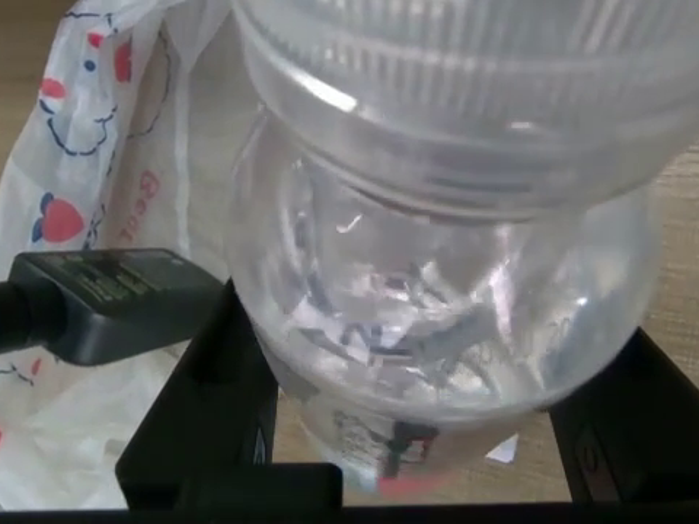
### Tell me how far into the scene point (501,462) sits, measured from the camera.
Looks like 23.7 cm.

### Distance, the bag at (98,160) to point (13,412)?
Somewhere around 16.0 cm.

### Which is nearer to the camera, would you say: point (666,332) or point (13,412)?
Looks like point (666,332).

### Estimate the camera's range to the bag at (98,160).
30.0 cm or so.

### how much deeper in the frame is point (76,414) than point (478,494)
by 4.8 cm

